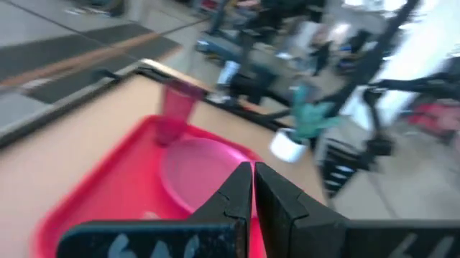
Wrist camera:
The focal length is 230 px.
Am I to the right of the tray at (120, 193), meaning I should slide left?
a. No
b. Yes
b
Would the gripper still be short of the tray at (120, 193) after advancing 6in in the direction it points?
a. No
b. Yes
b
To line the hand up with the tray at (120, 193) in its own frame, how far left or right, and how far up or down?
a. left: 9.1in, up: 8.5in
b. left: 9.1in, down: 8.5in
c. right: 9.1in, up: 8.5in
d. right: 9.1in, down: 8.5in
b
